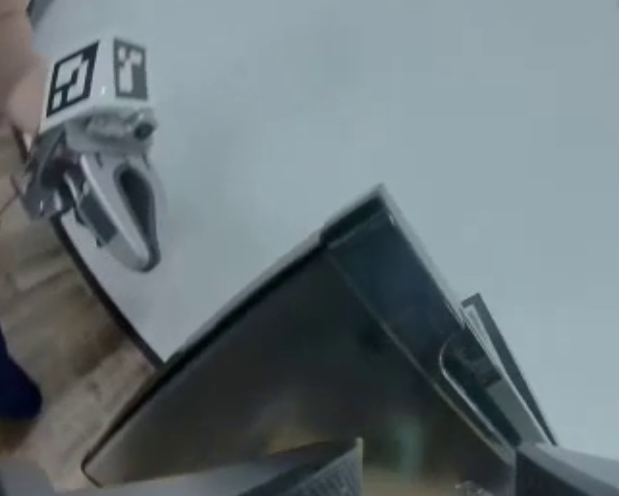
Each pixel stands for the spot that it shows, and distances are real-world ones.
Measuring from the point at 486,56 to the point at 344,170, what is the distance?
0.456 metres

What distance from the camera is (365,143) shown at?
0.690 meters

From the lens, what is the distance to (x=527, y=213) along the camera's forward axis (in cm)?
57.8

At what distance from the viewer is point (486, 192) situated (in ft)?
1.994

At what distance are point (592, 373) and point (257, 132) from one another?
1184 mm

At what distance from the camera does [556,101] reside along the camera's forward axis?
538 mm

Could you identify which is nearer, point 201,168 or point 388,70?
point 388,70

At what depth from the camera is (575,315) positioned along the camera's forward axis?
54.6 centimetres

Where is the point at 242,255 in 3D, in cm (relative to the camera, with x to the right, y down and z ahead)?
(-17.4, 1.8, 80.7)

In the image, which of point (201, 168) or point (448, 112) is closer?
point (448, 112)

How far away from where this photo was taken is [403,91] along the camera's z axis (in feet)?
2.169

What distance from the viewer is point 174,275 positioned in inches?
34.47

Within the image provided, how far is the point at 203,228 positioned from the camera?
83.2 centimetres

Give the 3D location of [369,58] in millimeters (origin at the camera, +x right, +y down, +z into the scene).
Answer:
(110, -470, 681)

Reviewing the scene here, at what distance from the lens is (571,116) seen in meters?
0.527

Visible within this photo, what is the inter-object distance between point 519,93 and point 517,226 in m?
0.347

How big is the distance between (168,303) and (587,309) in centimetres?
121.5

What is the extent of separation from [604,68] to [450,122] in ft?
1.577

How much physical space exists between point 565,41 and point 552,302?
0.719 metres

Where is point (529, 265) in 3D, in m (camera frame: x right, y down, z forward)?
(0.536, 0.026, 0.584)

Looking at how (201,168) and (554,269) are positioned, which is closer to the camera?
(554,269)
